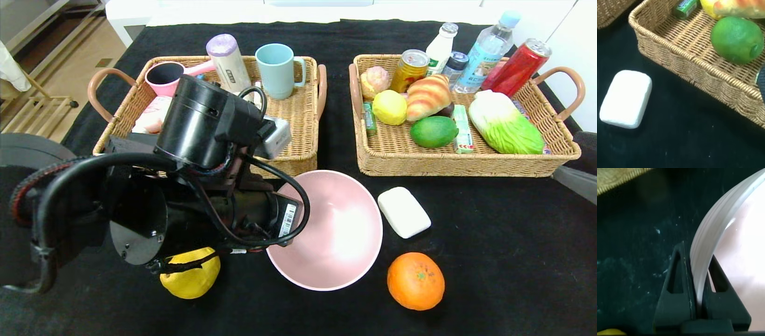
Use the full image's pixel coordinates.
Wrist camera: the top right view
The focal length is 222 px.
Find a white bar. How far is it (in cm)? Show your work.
Location: (626, 97)
Opposite edges: (617, 126), (635, 71)
Apparent size = √((635 - 617)² + (126 - 71)²) = 58 px
Real size ≈ 8.7 cm
Depth = focal length × real size / apparent size = 222 × 8.7 / 58 = 33.3 cm
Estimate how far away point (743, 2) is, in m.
0.307
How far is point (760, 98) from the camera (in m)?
0.245
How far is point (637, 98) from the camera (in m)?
0.318
